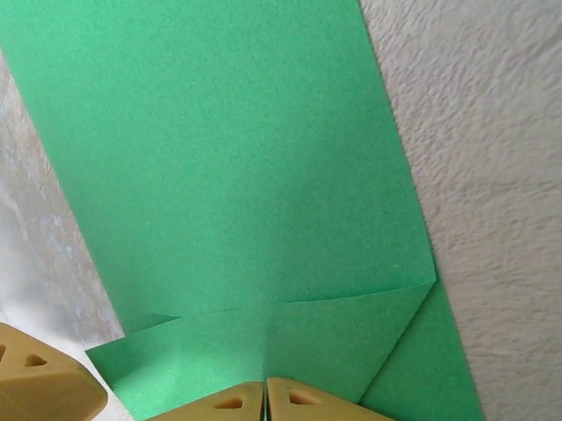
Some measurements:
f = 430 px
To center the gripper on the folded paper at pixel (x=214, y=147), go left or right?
left
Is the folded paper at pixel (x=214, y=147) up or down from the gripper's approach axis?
up
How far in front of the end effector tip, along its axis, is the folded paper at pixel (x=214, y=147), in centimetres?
0.9 centimetres
